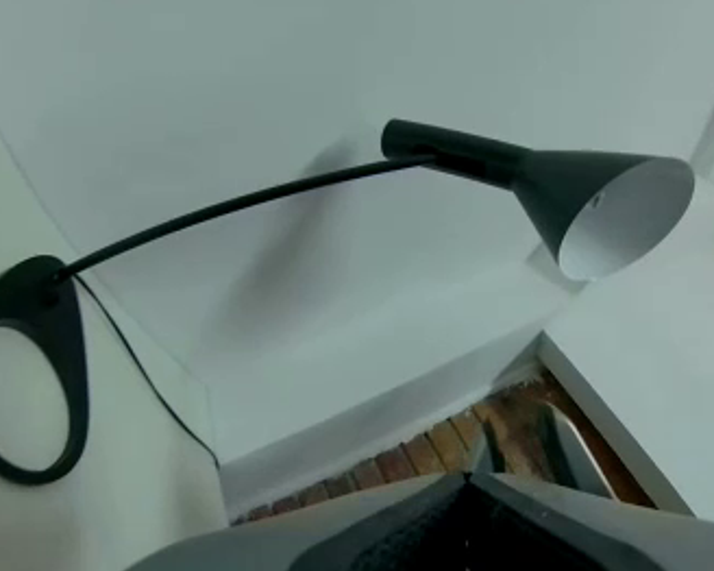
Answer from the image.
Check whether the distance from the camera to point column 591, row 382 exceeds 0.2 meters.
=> Yes
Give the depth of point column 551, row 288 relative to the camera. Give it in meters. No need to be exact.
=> Around 0.57 meters
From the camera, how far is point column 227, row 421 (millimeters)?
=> Around 509 millimeters
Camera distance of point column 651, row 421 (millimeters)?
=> Around 384 millimeters
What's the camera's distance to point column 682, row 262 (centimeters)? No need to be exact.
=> Around 59 centimeters
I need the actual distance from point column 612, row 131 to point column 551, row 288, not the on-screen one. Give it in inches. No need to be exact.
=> Around 13 inches
